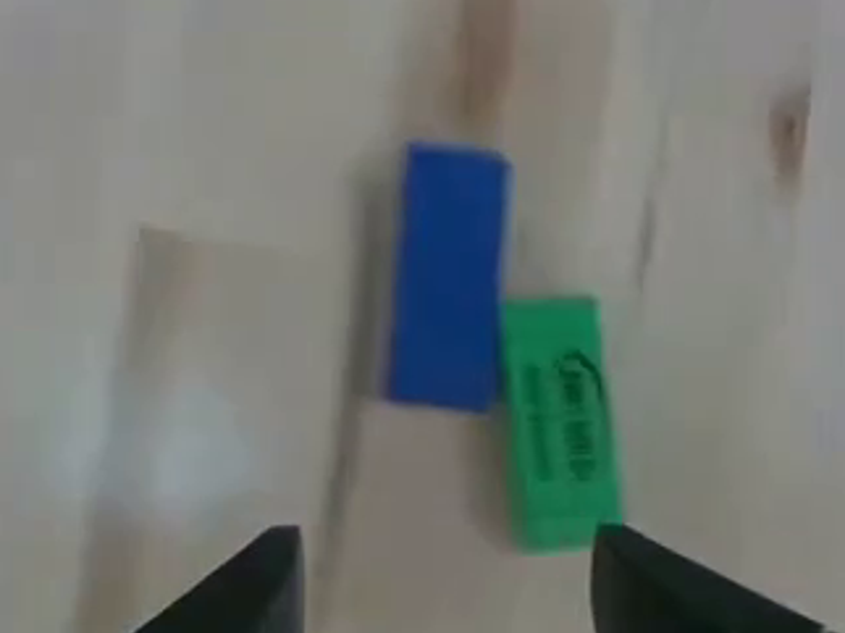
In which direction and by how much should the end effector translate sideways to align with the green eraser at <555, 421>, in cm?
2.2 centimetres to the right

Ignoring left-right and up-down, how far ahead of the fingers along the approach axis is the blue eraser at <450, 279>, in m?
Around 0.067 metres

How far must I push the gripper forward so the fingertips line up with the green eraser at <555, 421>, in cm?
Around 5.8 centimetres

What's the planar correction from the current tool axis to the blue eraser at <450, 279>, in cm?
0.2 centimetres to the right, then 2.2 centimetres up

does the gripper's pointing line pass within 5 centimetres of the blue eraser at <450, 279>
Yes

